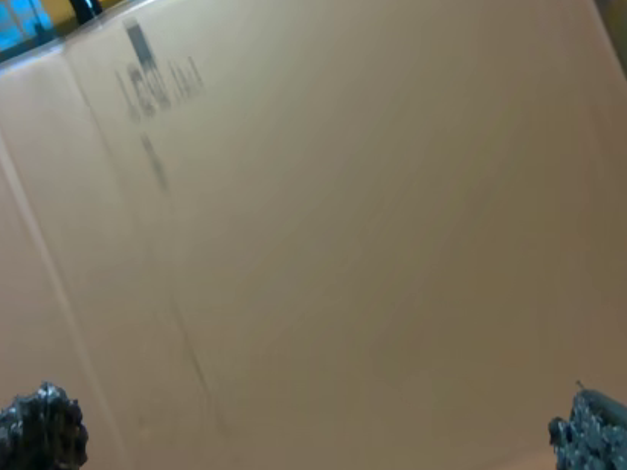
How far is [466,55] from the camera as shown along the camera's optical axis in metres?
0.65

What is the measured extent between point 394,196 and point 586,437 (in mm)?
581

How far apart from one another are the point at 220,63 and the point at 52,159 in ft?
0.88

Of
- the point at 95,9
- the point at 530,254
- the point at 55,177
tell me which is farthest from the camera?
the point at 95,9

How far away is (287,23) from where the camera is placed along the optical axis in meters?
0.67

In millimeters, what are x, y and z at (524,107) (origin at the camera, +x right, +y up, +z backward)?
(282, 170, -649)

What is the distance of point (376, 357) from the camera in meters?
0.66

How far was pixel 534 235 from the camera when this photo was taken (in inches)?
25.44

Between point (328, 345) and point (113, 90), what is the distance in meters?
0.46

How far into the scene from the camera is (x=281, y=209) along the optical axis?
0.67 m

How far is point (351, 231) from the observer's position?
662 millimetres

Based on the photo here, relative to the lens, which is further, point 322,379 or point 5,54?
point 5,54

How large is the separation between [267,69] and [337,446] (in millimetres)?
514

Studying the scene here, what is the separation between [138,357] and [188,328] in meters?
0.08

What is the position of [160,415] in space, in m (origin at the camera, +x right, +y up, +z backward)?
(-0.205, -0.243, -0.673)

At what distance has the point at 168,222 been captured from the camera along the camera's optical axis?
67.8cm

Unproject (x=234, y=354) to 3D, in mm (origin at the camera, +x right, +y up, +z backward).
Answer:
(-106, -161, -669)

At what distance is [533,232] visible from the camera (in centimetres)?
64.6

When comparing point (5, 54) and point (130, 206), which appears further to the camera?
point (5, 54)

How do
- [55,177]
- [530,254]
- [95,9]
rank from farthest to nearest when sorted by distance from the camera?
[95,9]
[55,177]
[530,254]

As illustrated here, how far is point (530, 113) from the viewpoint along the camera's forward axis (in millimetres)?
648

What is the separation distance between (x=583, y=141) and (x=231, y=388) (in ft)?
1.89
